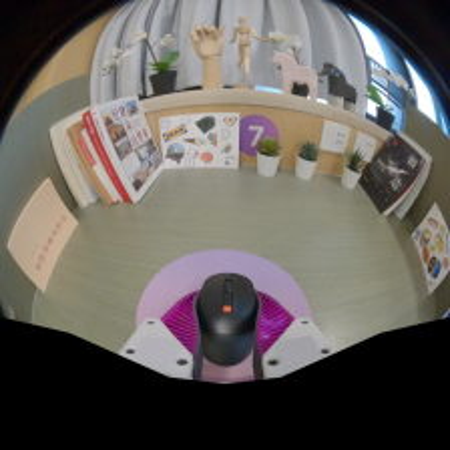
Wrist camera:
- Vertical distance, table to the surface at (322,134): 4.8 inches.
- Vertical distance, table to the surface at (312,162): 2.2 inches.
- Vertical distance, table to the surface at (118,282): 0.0 inches.
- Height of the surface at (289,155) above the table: 1.6 inches.
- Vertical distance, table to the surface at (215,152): 1.8 inches.
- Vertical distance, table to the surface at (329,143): 4.0 inches.
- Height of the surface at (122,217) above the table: 0.0 inches.
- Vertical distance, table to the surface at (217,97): 7.6 inches.
